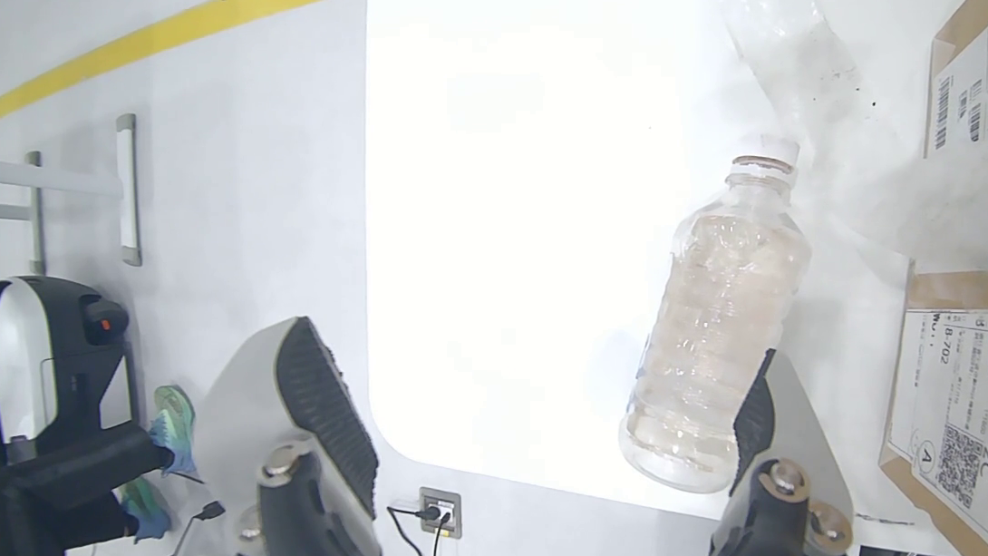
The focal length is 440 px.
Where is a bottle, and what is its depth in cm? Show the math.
Position in the image: (738, 253)
Endpoints: (662, 482), (780, 138)
Size in pixels = sqrt((780 - 662)**2 + (482 - 138)**2) = 364 px
Physical size ~ 17.8 cm
Distance = focal length * physical size / size in pixels = 440 * 17.8 / 364 = 21.5 cm
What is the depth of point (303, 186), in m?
1.08
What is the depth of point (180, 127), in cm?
121.7
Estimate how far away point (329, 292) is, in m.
1.09
